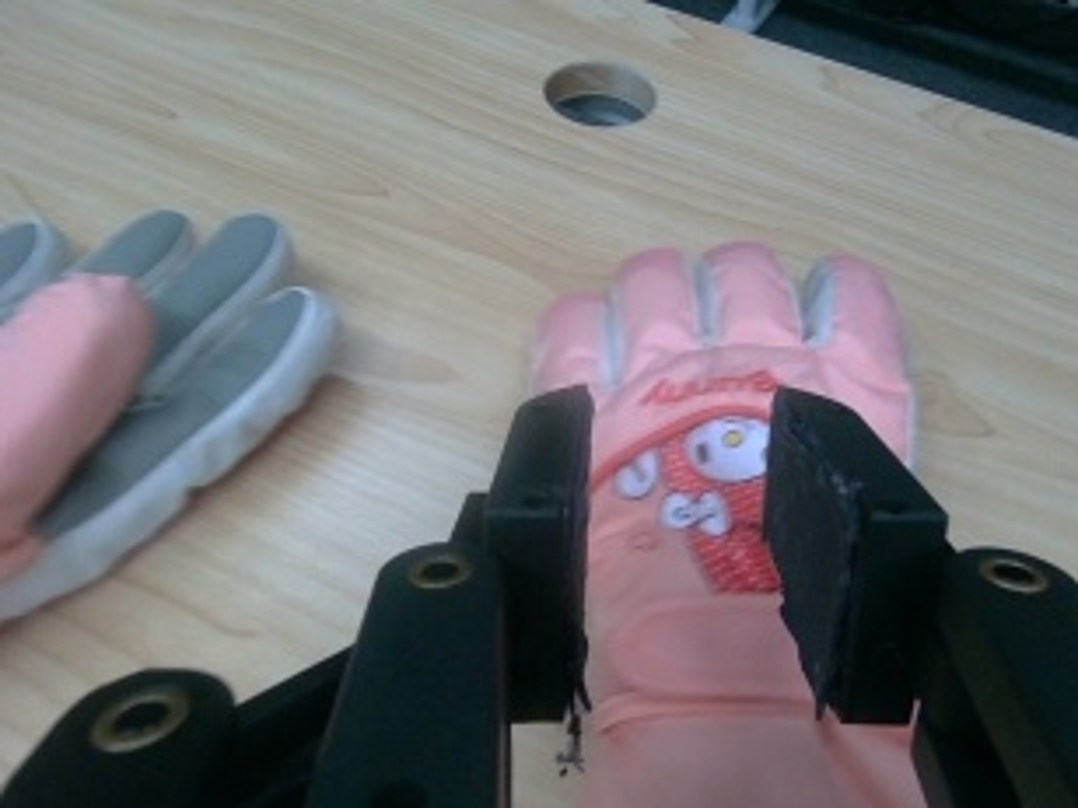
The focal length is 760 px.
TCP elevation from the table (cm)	9.6
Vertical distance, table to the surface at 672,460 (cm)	4.0
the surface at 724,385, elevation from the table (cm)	4.8
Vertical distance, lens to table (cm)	19.2
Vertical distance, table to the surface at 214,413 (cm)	2.5
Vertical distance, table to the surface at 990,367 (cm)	0.0
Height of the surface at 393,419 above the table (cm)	0.0
